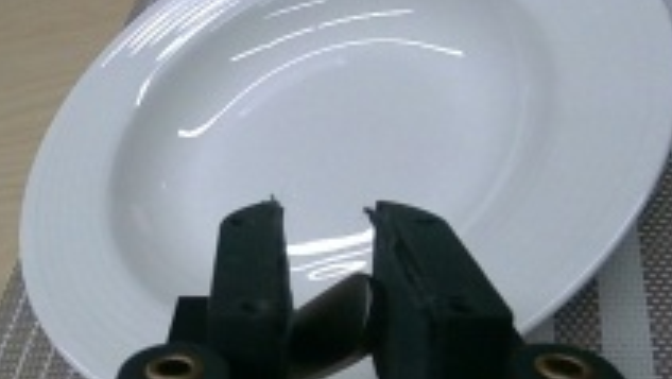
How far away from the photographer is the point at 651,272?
194 millimetres

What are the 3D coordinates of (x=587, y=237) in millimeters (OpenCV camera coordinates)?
(58, 11, 167)

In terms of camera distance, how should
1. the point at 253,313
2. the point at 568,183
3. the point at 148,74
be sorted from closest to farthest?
the point at 253,313 < the point at 568,183 < the point at 148,74

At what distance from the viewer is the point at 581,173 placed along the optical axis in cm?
18.2

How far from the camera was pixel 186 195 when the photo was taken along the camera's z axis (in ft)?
0.842

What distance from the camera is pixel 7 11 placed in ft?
1.402

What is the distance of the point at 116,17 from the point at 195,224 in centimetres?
17.8

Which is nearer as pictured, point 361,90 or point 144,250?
point 144,250

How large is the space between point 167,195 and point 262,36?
0.257 ft

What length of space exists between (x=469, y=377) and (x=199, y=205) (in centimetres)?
19.0

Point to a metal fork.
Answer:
(326,320)

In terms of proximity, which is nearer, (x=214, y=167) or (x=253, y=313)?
(x=253, y=313)

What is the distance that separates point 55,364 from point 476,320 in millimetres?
205

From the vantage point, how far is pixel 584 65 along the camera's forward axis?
0.670ft

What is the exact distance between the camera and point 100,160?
25.0 centimetres

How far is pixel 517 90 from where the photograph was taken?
8.87 inches

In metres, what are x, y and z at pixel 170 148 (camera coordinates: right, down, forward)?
(-0.065, -0.016, 0.266)

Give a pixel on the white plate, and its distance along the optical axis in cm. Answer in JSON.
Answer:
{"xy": [358, 84], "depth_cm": 26.5}

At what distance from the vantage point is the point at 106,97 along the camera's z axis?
268mm
